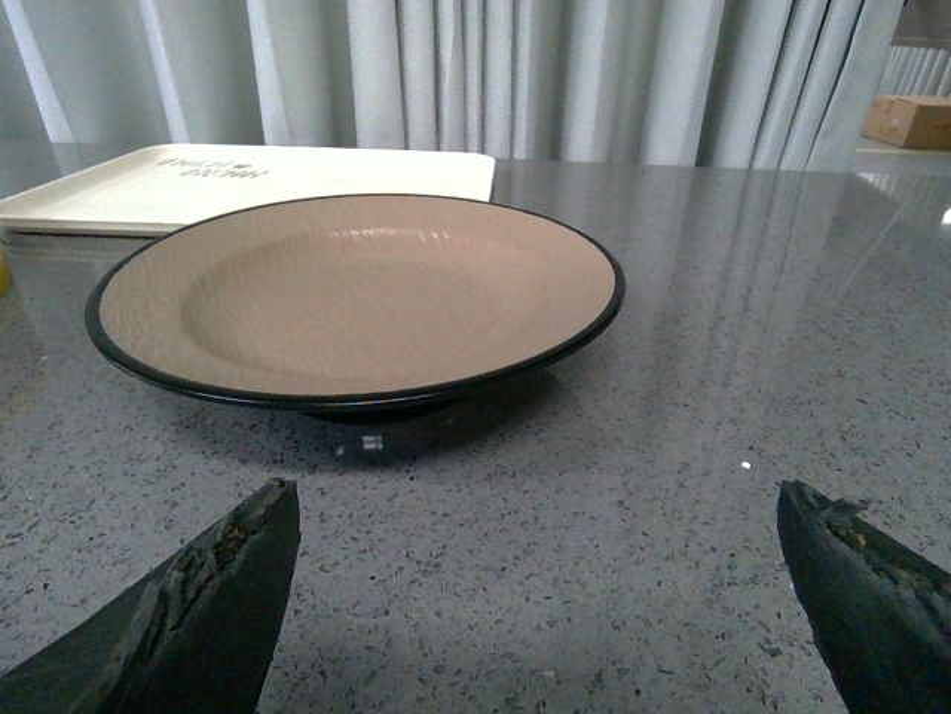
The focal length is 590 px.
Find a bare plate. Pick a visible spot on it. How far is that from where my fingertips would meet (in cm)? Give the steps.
Where the fingertips would meet: pixel (522, 497), depth ≈ 10.0 cm
Bare plate: pixel (342, 304), depth ≈ 29.5 cm
Forward = object depth - fingertip depth = 29.5 - 10.0 = 19.5 cm
Right of the fingertips ≈ -7.4 cm
Down from the fingertips ≈ -5.3 cm
Total distance = sqrt(forward^2 + right^2 + down^2) = sqrt(19.5^2 + (-7.4)^2 + (-5.3)^2) = 21.5 cm
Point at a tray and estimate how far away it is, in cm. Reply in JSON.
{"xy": [156, 189], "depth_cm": 54.9}
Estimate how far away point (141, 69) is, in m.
0.70
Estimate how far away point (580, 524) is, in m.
0.20
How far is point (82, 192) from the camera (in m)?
0.53
